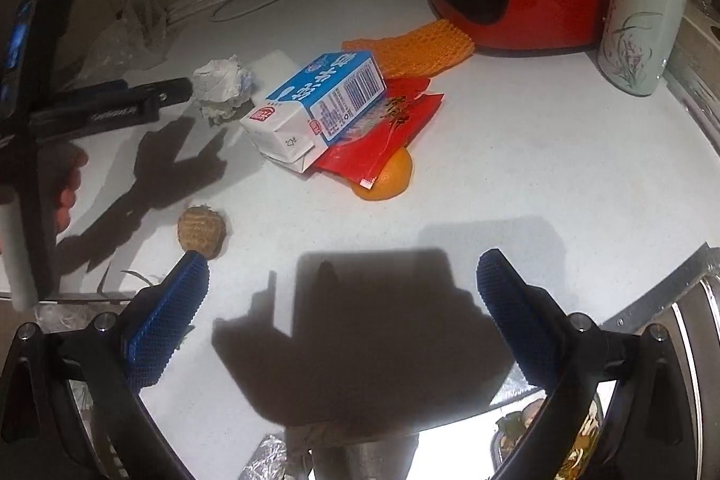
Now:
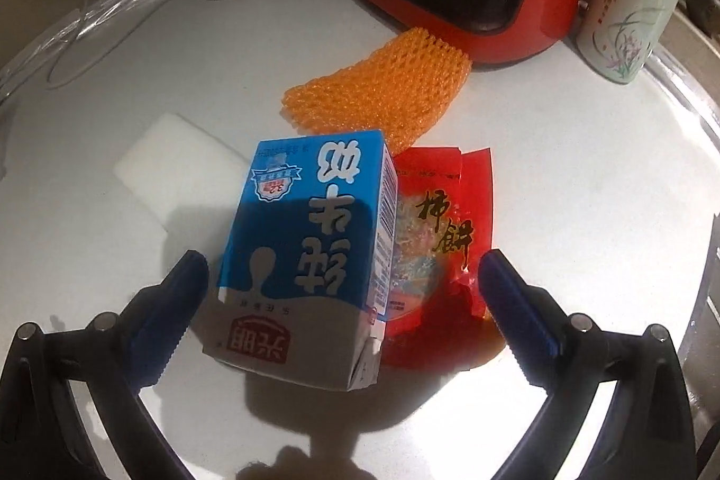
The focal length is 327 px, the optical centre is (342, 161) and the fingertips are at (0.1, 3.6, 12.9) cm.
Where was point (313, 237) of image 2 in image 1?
[310, 83]
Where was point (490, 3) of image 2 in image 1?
[486, 3]
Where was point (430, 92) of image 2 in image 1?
[433, 57]
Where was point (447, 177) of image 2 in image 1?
[410, 93]
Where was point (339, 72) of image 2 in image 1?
[383, 39]
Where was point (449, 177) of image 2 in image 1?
[411, 93]
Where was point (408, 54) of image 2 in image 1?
[431, 34]
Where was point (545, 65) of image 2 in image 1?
[550, 63]
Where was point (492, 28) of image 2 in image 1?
[485, 21]
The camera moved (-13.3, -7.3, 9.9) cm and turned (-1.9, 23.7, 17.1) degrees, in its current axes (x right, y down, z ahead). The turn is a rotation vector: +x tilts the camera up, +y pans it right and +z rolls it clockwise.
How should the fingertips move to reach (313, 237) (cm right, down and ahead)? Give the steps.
In image 1: (310, 83)
Lens distortion: small
Corrected for the turn = (310, 83) rotated by (1.9, -23.7, -17.1) degrees = (131, 96)
Parallax in x = 131 - 313 = -182 px
Pixels from centre = 131 - 342 = -211 px
Depth = (focal length * move right - pixels from centre * move ahead) / parallax = (327 * (-13.3) - (-211) * 9.9) / (-182) = (-4349.1 - (-2088.9)) / (-182) = -2260.2 / (-182) = 12.4 cm
Right of the camera = (x - centre x) * depth / focal length = (313 - 342) * 12.4 / 327 = -1.1 cm
Down from the camera = (y - centre y) * depth / focal length = (237 - 161) * 12.4 / 327 = 2.9 cm
From the fingertips = (right, down, depth) - fingertips = (-1.1, 2.9, 12.4) - (0.1, 3.6, 12.9) = (-1.2, -0.7, -0.5) cm
If I closed now, would that point be between the fingertips? yes
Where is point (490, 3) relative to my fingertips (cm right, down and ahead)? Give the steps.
In image 1: (486, 3)
Lens distortion: large, but it mostly cancels out here
Corrected for the turn = (486, 3) rotated by (1.9, -23.7, -17.1) degrees = (295, -15)
Parallax in x = 295 - 490 = -195 px
Pixels from centre = 295 - 342 = -47 px
Depth = (focal length * move right - pixels from centre * move ahead) / parallax = (327 * (-13.3) - (-47) * 9.9) / (-195) = (-4349.1 - (-465.3)) / (-195) = -3883.8 / (-195) = 19.9 cm
Right of the camera ≈ 10.7 cm
Down from the camera ≈ -11.4 cm
From the fingertips = (right, down, depth) - fingertips = (10.7, -11.4, 19.9) - (0.1, 3.6, 12.9) = (10.6, -15.0, 7.0) cm
If I closed now, would that point be between the fingertips? no
